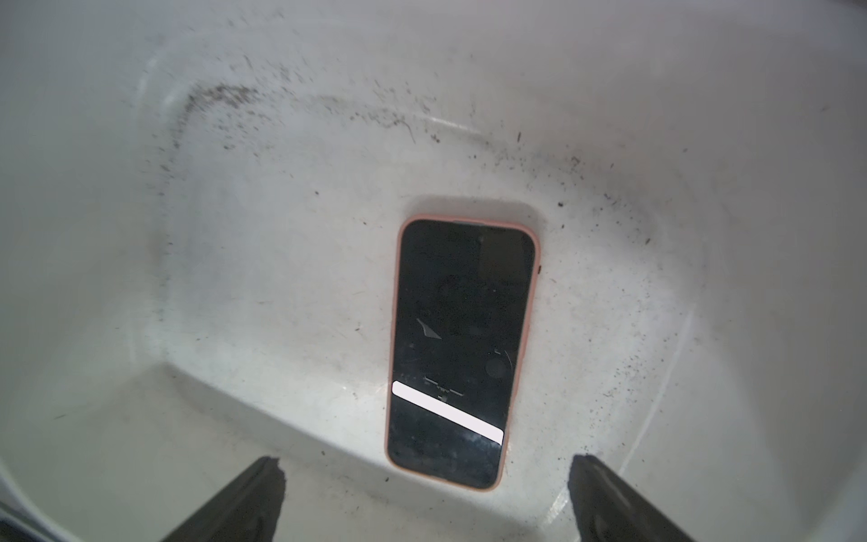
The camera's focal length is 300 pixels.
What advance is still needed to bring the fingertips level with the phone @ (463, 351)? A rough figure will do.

That'd be 3 inches.

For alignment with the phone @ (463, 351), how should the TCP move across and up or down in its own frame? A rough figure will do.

It's 1 inch right and 1 inch down in the gripper's frame.

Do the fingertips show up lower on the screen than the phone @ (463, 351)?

Yep.

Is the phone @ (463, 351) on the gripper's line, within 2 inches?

yep

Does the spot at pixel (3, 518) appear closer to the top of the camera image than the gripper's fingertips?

Nope.

